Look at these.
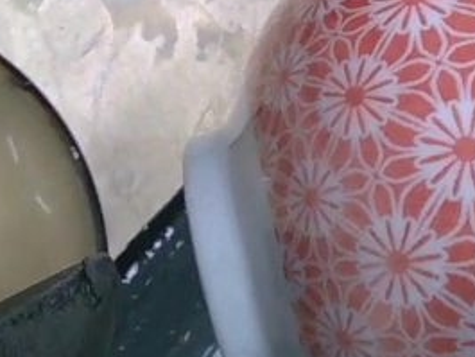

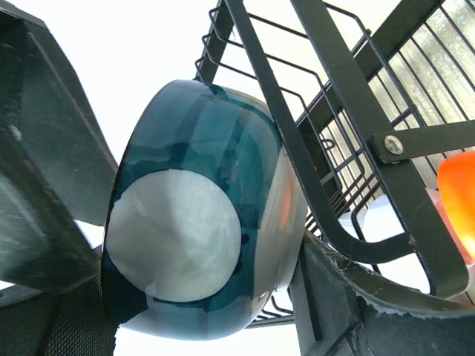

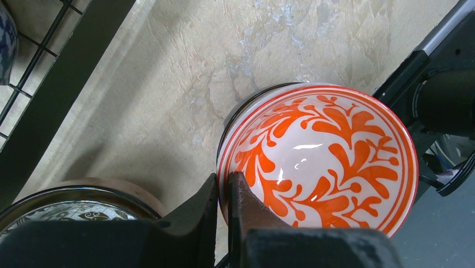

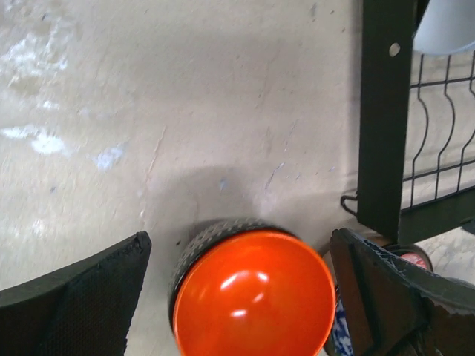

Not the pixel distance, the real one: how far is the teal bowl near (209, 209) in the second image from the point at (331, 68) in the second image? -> 3.1 inches
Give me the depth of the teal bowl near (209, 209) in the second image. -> 3.8 inches
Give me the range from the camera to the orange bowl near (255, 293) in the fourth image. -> 10.0 inches
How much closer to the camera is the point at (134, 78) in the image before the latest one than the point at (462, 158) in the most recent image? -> 5.2 inches
